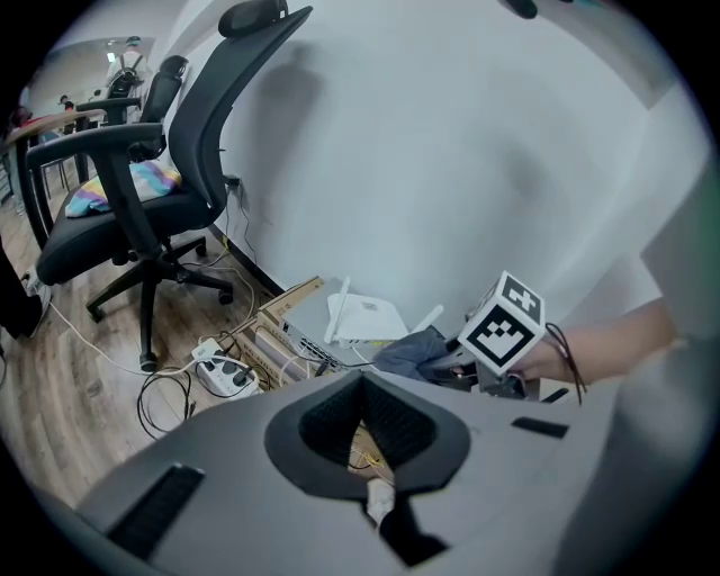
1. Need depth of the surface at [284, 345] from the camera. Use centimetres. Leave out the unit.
34.9
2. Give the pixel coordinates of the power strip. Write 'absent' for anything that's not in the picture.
[226, 372]
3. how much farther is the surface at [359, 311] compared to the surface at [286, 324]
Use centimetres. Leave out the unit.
4.7
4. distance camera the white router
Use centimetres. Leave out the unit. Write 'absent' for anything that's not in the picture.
34.1
